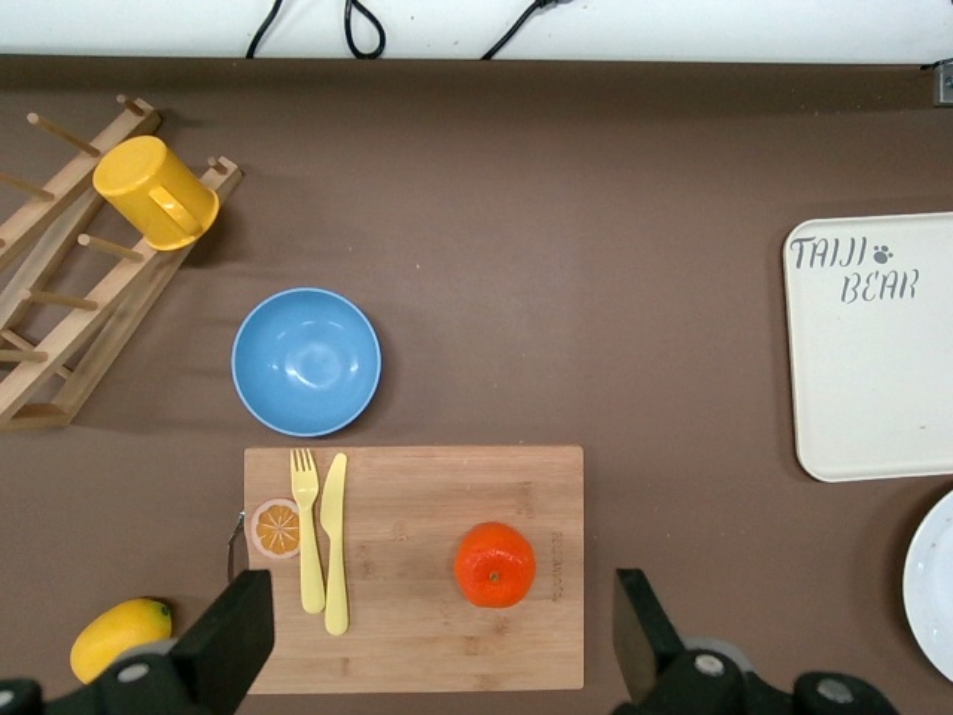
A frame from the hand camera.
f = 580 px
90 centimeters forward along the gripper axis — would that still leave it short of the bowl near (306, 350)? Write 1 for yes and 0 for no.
0
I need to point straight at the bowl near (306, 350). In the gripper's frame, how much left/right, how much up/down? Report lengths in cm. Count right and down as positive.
-15.8, -4.1
